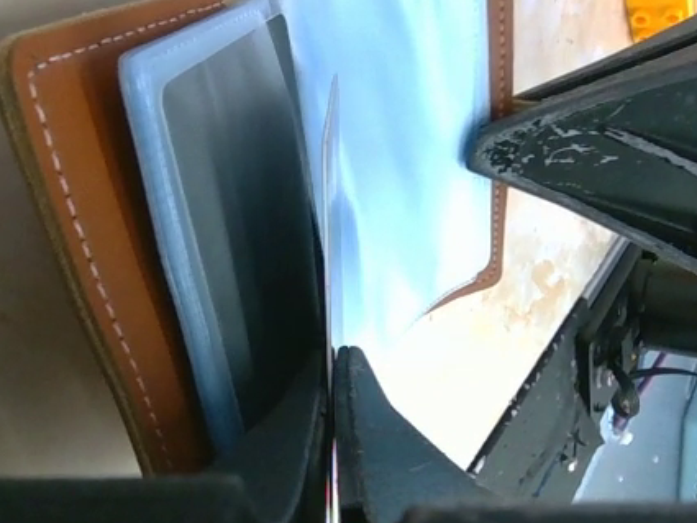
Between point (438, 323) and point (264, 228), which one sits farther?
point (438, 323)

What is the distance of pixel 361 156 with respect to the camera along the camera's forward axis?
166 mm

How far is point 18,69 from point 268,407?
6.8 centimetres

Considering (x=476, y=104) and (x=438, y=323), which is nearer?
(x=476, y=104)

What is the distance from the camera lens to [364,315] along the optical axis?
18.1cm

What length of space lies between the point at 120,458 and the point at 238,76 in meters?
0.079

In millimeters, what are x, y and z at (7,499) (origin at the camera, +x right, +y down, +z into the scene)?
(-16, 11, 33)

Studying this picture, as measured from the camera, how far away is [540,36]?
293 millimetres

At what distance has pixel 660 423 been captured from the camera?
0.646 metres

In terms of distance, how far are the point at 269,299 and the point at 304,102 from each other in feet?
0.139

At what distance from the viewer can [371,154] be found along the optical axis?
16.9 centimetres

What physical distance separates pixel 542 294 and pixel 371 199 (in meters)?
0.190

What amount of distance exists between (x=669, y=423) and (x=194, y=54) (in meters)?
0.706

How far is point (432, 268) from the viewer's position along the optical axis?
20.3 cm

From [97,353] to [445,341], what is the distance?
0.587 feet

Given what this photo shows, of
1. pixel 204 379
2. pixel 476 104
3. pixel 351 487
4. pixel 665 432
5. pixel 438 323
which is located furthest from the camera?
pixel 665 432

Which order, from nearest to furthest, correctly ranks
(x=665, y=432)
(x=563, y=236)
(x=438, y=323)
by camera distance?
(x=438, y=323)
(x=563, y=236)
(x=665, y=432)

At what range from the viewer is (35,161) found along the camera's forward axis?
3.17 inches

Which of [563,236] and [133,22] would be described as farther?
[563,236]

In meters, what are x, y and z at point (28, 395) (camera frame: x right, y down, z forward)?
(-0.055, 0.023, 0.121)

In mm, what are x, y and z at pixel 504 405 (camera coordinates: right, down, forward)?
(70, 65, 318)

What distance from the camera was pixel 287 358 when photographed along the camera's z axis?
0.130 m

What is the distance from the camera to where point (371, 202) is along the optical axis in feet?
0.567
